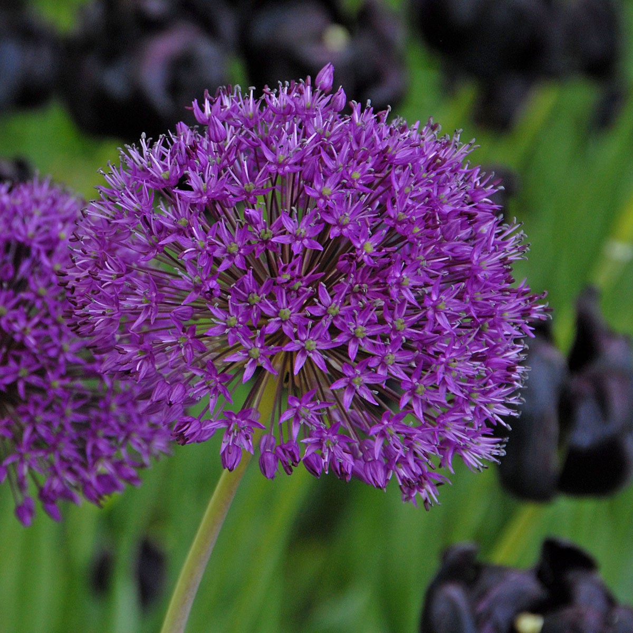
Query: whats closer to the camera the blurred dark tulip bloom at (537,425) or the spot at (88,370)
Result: The spot at (88,370).
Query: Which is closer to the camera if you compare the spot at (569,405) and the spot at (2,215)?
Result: The spot at (2,215).
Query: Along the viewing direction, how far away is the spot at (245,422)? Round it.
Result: 31 cm.
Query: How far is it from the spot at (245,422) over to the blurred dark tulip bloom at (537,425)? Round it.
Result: 14 cm.
